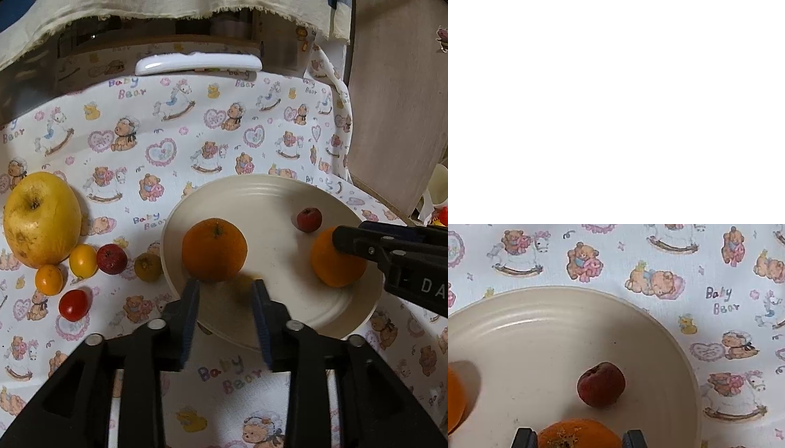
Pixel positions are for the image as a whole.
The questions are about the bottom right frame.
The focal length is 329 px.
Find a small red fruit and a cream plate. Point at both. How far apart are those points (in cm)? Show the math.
Small red fruit: pixel (601, 384), depth ≈ 17.1 cm
Cream plate: pixel (649, 336), depth ≈ 19.0 cm
Difference in the image plane ≈ 4.0 cm
Depth difference = 19.0 - 17.1 = 1.9 cm
Distance = √(difference in the image plane² + depth difference²) = √(4.0² + 1.9²) = 4.4 cm
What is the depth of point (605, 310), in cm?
21.2
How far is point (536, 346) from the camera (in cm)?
22.0
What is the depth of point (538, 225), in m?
0.25
